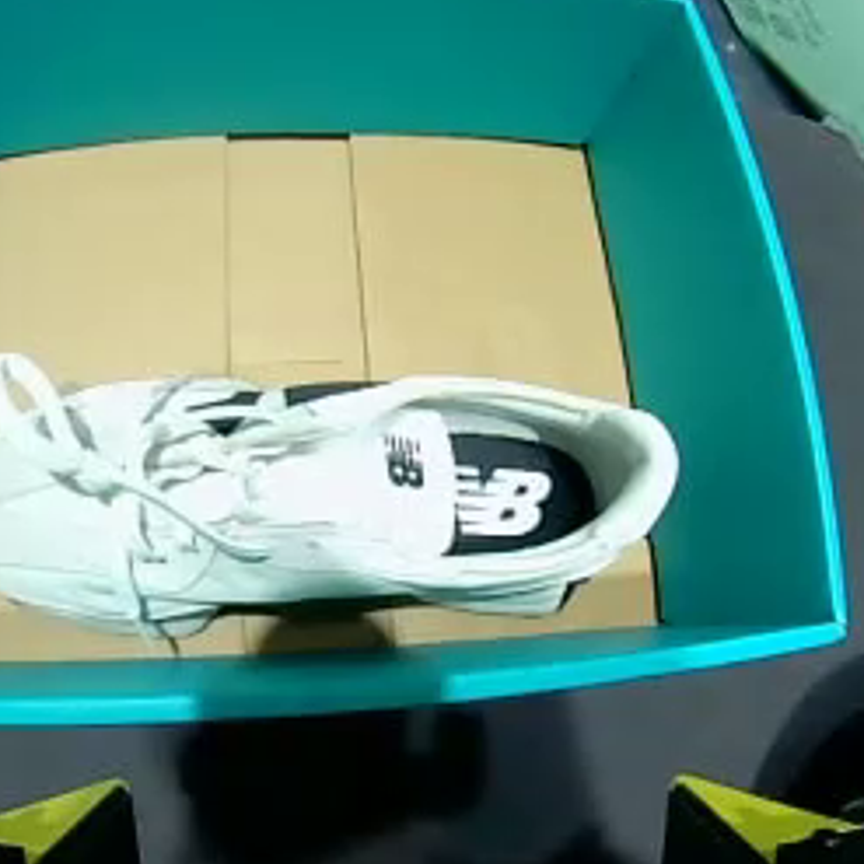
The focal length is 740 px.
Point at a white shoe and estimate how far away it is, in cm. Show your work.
Position in the image: (320, 498)
Opposite edges: (308, 603), (319, 387)
Span in the image = √((319 − 308)² + (603 − 387)²) = 216 px
Real span ≈ 7.5 cm
Depth = focal length × real span ÷ span in the image = 740 × 7.5 ÷ 216 = 25.7 cm
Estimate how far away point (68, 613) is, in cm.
26.0
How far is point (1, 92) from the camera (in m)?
0.284
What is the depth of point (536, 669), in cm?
21.4
